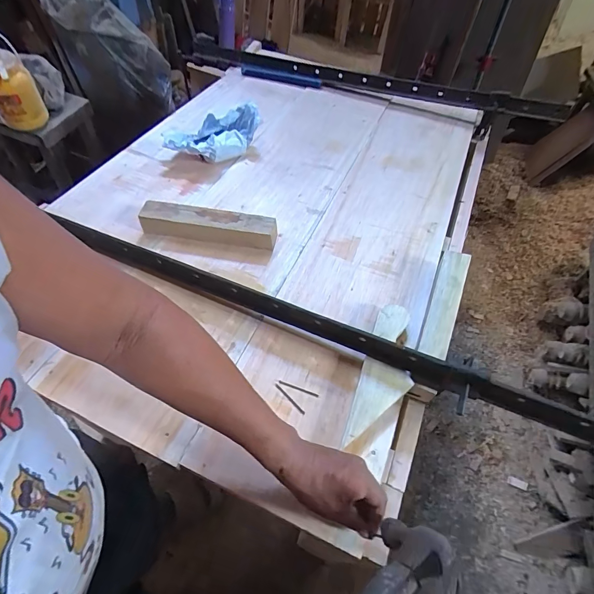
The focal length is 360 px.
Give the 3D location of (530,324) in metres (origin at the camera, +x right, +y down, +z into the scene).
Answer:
(0.925, 0.110, 1.414)

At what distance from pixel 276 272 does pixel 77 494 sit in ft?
1.536

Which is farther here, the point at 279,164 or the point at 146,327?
the point at 279,164

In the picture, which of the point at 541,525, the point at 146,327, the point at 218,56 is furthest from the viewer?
the point at 218,56

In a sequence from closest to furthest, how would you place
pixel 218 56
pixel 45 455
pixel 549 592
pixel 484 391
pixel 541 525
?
pixel 45 455
pixel 484 391
pixel 549 592
pixel 541 525
pixel 218 56

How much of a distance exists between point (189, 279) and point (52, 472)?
1.292ft

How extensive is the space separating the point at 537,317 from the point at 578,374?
302mm

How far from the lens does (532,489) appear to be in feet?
3.635

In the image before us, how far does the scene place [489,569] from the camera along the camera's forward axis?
40.37 inches

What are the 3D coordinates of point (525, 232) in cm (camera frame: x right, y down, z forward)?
(105.2, -29.5, 164.2)

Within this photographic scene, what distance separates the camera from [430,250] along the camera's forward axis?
0.730 meters

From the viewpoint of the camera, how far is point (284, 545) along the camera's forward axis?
1.016m

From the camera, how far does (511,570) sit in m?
1.009

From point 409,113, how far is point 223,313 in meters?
0.832

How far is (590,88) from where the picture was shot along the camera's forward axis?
169.2 centimetres

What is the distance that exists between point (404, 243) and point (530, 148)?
160.5 centimetres

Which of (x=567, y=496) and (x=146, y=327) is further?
(x=567, y=496)

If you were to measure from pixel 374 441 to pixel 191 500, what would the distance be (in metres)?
0.791

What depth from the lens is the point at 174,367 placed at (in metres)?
0.356

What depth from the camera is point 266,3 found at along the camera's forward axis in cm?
183.6

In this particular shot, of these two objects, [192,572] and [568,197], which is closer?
[192,572]

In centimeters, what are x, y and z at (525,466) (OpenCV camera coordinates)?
(74.1, 54.9, 115.9)

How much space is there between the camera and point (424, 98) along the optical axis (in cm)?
101.0
